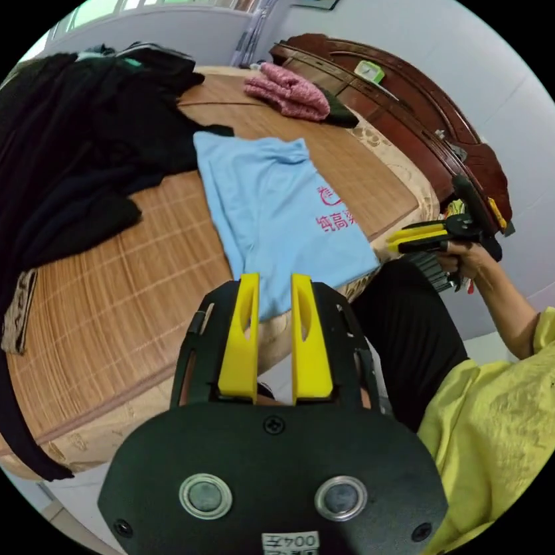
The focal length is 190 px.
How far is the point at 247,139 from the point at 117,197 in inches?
15.70

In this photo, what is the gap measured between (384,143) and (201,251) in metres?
1.203

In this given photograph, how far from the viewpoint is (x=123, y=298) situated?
0.206m

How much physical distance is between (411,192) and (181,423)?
116.4 cm

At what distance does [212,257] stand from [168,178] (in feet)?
0.693

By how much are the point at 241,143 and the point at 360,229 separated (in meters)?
0.373

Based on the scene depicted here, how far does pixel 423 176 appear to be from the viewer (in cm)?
77.6

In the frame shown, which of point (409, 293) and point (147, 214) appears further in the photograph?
point (409, 293)

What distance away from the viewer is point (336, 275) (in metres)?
0.341

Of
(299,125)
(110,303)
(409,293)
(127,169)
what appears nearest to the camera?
(110,303)

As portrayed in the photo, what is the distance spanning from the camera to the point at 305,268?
0.321 meters

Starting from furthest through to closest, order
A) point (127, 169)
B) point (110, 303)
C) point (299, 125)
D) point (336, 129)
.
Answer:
point (336, 129), point (299, 125), point (127, 169), point (110, 303)

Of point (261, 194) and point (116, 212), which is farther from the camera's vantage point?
point (261, 194)

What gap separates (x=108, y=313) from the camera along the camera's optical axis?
0.189m

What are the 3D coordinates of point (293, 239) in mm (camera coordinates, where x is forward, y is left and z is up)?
(338, -29, 69)

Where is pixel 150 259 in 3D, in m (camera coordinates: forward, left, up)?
(0.243, 0.192, 0.027)

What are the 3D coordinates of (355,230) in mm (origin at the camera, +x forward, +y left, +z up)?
(419, -187, 114)

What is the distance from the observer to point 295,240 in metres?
0.339

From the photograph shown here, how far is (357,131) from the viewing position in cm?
87.1

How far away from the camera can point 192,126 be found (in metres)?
0.363

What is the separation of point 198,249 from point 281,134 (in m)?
0.541

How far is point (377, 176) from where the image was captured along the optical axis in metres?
0.677

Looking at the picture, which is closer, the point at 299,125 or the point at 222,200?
the point at 222,200
